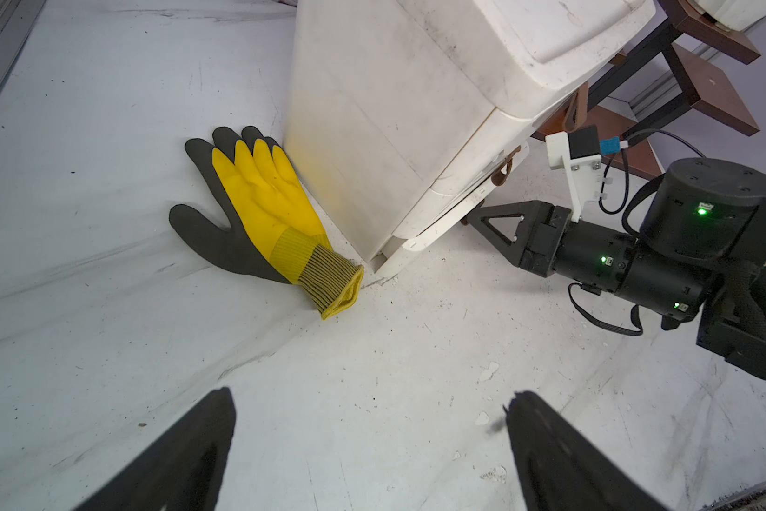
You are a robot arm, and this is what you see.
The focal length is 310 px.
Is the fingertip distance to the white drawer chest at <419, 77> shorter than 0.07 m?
no

